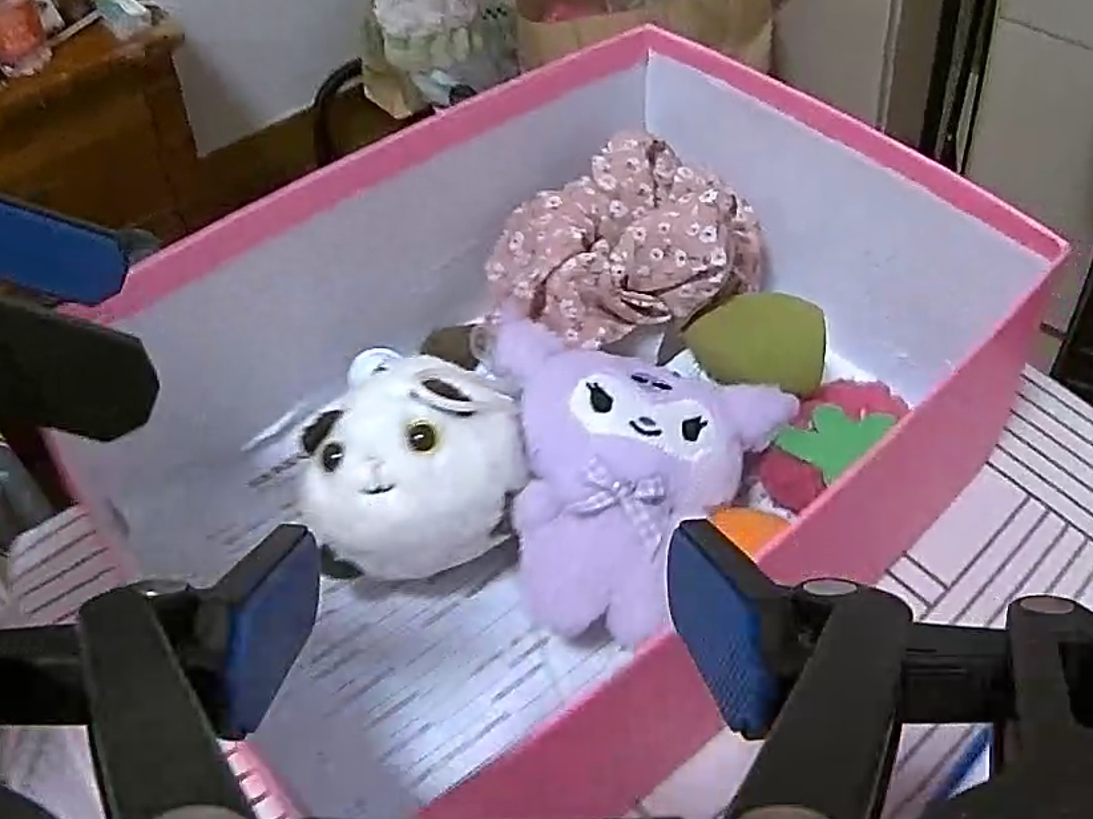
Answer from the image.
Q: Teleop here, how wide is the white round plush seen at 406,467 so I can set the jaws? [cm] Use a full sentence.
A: The span of the white round plush seen at 406,467 from edge to edge is 7.9 centimetres.
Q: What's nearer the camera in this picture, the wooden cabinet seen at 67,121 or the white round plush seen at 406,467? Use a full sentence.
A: Checking the wooden cabinet seen at 67,121 against the white round plush seen at 406,467, the one with less depth is the white round plush.
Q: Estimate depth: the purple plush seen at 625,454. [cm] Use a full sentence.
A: The purple plush seen at 625,454 has a depth from the camera of 30.8 centimetres.
